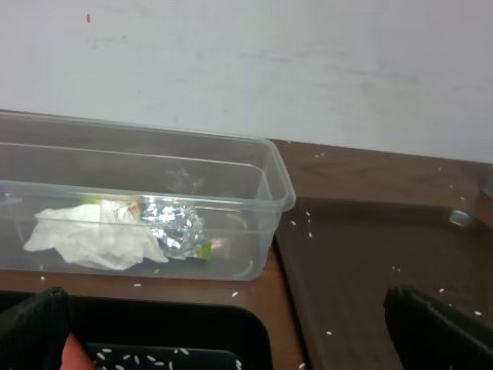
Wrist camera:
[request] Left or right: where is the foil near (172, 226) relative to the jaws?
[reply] Left, judging by the image.
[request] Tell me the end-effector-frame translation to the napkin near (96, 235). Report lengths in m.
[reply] In the end effector's own frame, reaching the napkin near (96, 235) takes a move of 0.111 m to the left, 0.086 m down and 0.159 m forward.
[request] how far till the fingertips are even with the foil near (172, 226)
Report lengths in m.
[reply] Around 0.159 m forward.
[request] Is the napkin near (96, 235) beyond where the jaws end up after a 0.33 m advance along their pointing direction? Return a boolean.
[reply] False
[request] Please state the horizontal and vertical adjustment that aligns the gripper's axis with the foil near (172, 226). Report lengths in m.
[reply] To line the gripper up with the foil near (172, 226) in its own frame, it should move 0.047 m to the left and 0.077 m down.
